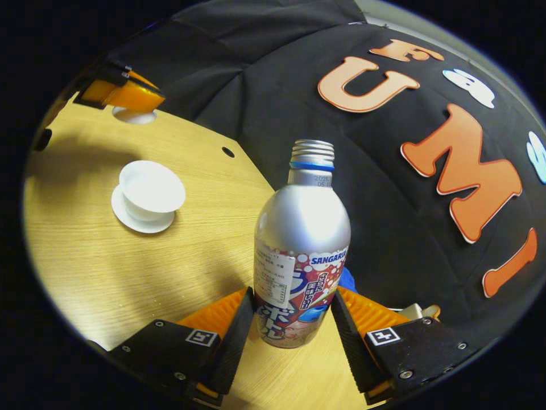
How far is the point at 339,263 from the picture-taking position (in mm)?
94

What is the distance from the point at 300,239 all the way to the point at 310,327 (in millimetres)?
87

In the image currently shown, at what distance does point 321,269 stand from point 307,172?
0.195 ft

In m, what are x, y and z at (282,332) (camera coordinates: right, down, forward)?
(0.004, 0.107, 0.103)

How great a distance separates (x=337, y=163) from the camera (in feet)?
1.462

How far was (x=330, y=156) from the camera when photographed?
0.318 ft

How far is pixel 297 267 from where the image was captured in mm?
87

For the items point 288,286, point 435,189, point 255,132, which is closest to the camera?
point 288,286

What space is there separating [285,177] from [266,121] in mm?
237

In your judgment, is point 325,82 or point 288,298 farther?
point 325,82

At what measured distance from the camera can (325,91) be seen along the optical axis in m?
0.436

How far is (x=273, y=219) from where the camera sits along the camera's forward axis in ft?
0.308

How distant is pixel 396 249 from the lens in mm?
359

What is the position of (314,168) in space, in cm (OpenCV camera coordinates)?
(2.2, -2.3, 9.5)

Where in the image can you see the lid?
(134, 116)

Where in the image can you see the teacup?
[151, 188]

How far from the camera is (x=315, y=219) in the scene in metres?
0.088

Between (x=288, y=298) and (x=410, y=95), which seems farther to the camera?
(x=410, y=95)

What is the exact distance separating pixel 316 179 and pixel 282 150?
50.3 centimetres
